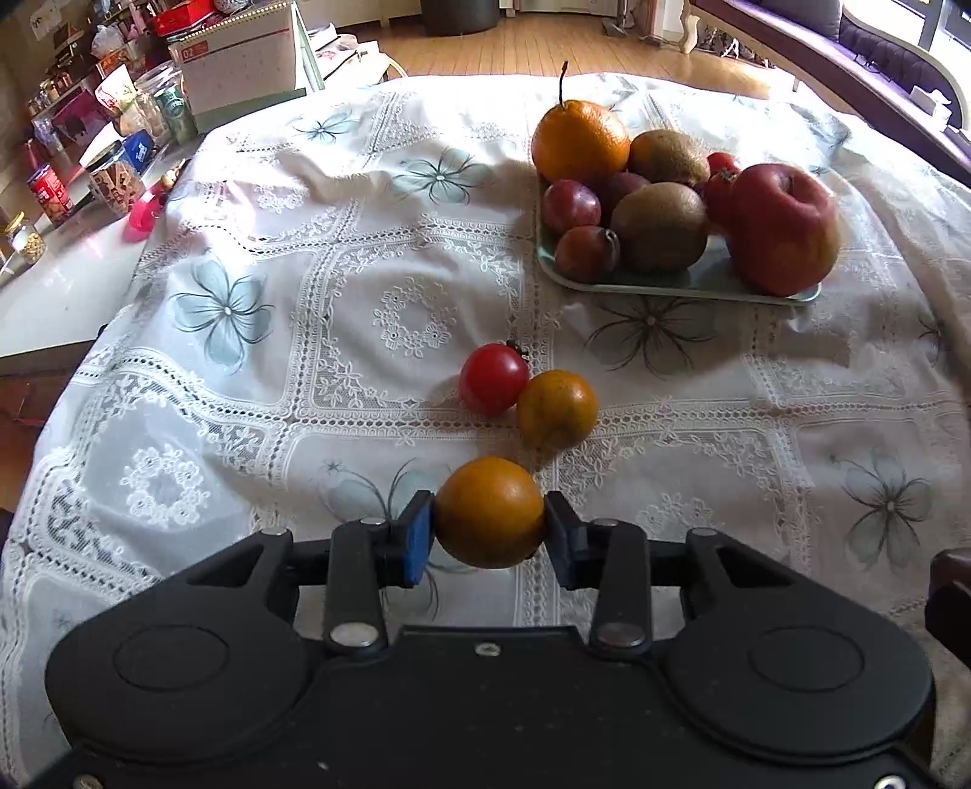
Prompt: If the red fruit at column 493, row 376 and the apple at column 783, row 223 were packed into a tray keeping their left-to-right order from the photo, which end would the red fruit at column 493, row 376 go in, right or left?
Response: left

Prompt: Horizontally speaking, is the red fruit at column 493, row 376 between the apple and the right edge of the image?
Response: no

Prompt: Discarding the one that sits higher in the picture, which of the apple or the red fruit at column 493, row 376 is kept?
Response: the red fruit

